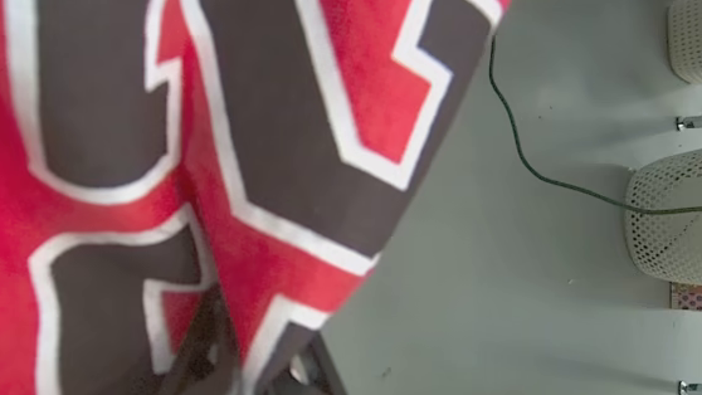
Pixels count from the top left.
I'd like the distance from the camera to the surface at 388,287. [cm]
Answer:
92.4 centimeters.
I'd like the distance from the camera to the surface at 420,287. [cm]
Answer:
97.9 centimeters.
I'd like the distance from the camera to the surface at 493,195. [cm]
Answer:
113.4 centimeters.
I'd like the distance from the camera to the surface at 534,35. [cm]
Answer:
126.0 centimeters.
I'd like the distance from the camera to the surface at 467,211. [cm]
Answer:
107.8 centimeters.
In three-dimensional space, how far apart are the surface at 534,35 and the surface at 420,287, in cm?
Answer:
56.9 centimeters.
